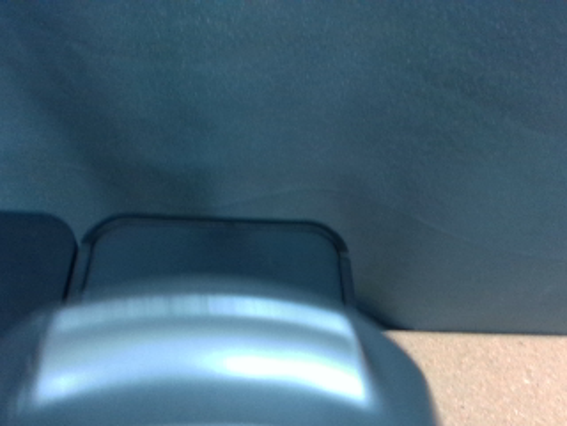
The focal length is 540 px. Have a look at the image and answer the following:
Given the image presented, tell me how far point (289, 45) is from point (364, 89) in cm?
5.5

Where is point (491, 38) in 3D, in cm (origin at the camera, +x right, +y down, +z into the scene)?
(10.2, -8.9, 28.0)

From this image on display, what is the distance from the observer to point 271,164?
380 millimetres

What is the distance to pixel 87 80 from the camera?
0.317 metres

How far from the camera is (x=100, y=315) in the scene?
0.093 metres

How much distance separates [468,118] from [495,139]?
2.2cm

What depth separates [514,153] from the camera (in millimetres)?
333

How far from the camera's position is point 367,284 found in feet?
1.706

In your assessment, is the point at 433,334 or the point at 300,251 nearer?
the point at 300,251

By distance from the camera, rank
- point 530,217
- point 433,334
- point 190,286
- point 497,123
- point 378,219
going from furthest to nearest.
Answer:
point 433,334, point 378,219, point 530,217, point 497,123, point 190,286

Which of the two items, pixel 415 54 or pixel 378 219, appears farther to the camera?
pixel 378 219

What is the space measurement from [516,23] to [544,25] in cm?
1.3

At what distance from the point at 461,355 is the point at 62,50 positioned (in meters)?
0.464

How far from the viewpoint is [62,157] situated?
0.379 m

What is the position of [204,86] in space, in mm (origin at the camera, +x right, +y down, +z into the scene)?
(-51, -73, 315)

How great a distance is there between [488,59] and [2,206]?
36.0cm

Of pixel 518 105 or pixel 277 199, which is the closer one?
pixel 518 105

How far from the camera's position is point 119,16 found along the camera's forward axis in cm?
28.1

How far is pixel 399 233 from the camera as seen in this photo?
43.9 cm

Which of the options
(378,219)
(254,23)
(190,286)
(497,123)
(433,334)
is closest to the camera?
(190,286)

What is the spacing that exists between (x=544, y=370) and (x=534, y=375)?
0.015 metres

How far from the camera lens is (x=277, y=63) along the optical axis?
30.8 cm

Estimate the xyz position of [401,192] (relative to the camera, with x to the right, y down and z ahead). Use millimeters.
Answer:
(80, -15, 397)
